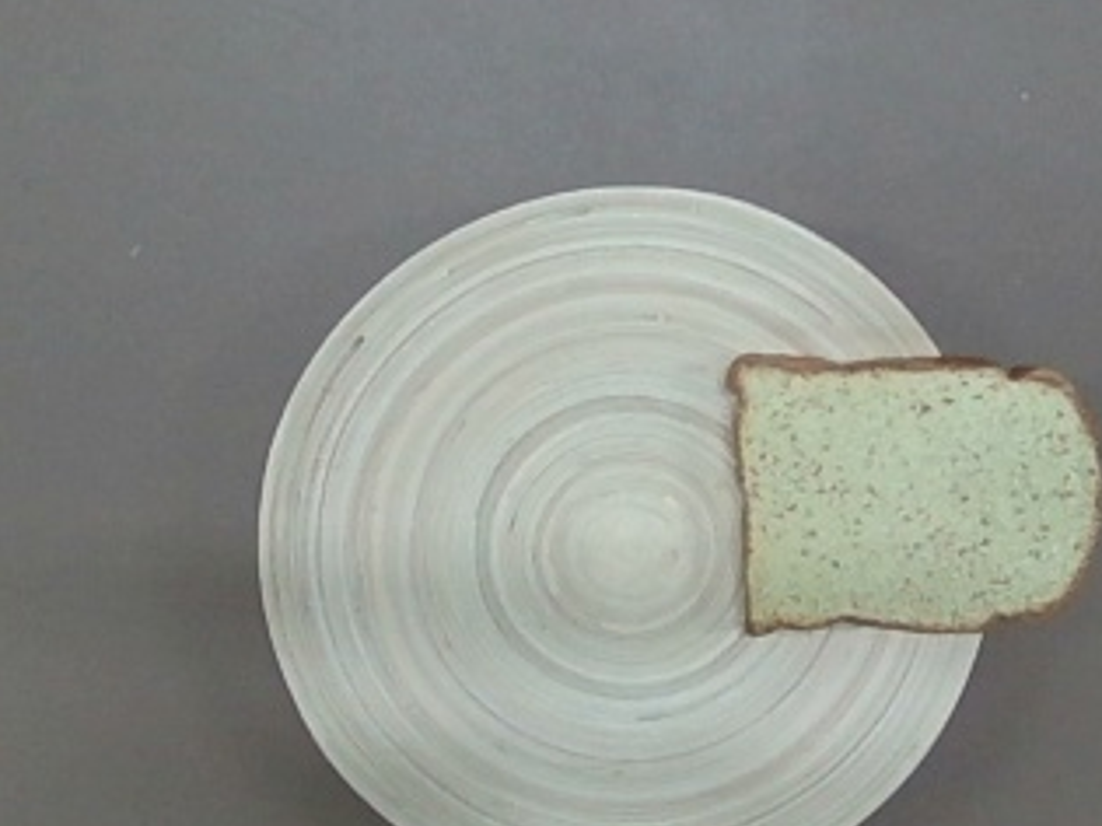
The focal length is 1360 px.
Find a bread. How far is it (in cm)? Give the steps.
Pixel: (921, 491)
Endpoints: (915, 359), (919, 632)
Size in pixels = sqrt((919 - 915)^2 + (632 - 359)^2) = 273 px
True size: about 11.0 cm
Depth = focal length * true size / size in pixels = 1360 * 11.0 / 273 = 54.8 cm
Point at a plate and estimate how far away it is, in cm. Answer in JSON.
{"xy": [498, 558], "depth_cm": 57.8}
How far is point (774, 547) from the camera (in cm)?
55.7
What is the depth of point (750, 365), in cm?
54.4
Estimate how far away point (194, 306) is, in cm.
56.6
